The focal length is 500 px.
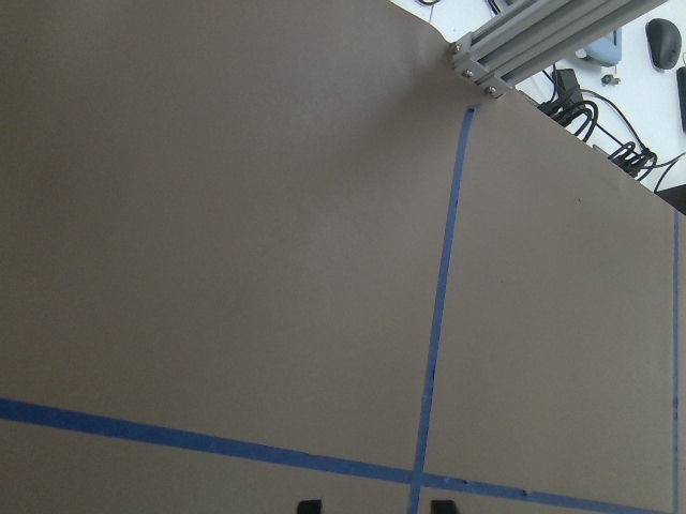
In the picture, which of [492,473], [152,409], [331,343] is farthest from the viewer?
[492,473]

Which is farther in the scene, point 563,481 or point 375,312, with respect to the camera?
point 563,481

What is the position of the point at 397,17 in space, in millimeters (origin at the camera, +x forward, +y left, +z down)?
(458, -49, -223)

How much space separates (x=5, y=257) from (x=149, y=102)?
12.8 cm

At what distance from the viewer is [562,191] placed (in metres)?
0.554

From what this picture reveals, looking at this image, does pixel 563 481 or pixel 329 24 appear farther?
pixel 563 481

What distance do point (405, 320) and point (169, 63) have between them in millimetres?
255

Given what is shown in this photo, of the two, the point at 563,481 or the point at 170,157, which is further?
the point at 563,481

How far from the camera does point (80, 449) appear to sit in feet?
0.877

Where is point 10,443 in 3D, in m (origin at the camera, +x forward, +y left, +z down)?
(0.252, 0.170, 0.094)

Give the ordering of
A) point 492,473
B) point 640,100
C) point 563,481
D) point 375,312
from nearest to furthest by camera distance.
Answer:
1. point 375,312
2. point 492,473
3. point 563,481
4. point 640,100

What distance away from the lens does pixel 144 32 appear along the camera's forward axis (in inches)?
12.88

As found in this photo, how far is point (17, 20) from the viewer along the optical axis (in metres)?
0.287

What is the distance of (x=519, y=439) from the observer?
0.448 metres

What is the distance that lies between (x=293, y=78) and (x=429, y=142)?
0.139 m

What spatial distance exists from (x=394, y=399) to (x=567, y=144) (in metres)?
0.380

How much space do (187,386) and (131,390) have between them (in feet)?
0.104

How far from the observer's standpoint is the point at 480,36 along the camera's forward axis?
460 millimetres

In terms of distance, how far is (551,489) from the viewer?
461 millimetres

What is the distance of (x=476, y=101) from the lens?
50.0cm

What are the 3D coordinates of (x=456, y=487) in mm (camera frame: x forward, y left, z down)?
(400, -90, 183)

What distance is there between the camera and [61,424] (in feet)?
0.871

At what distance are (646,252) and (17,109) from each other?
2.216ft
